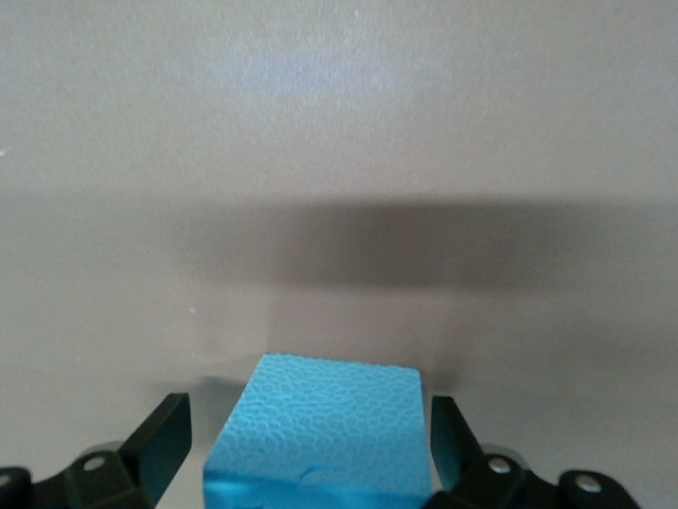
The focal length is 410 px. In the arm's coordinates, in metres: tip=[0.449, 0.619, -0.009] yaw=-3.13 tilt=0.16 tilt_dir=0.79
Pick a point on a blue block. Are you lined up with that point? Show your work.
Blue block: pixel (323, 431)
Spot straight below the gripper: (314, 404)
Error right in the picture ≈ 0.010 m
Error up in the picture ≈ 0.016 m (measured parallel to the ground, though from here the point appears below the landing spot)
Picture right, in the arm's axes = (cos(yaw), sin(yaw)) = (cos(-3.13), sin(-3.13)) = (-1.000, -0.012)
Picture up, in the arm's axes = (-sin(yaw), cos(yaw)) = (0.012, -1.000)
Move = error right × picture right + error up × picture up = 0.010 × (-1.000, -0.012) + 0.016 × (0.012, -1.000) = (-0.010, -0.016) m
New position = tip + move = (0.449, 0.619) + (-0.010, -0.016) = (0.439, 0.603) m
Distance to move = √((-0.010)² + (-0.016)²) = 0.019 m
Lined up (within 0.02 m)? 0.019 < 0.02, so yes
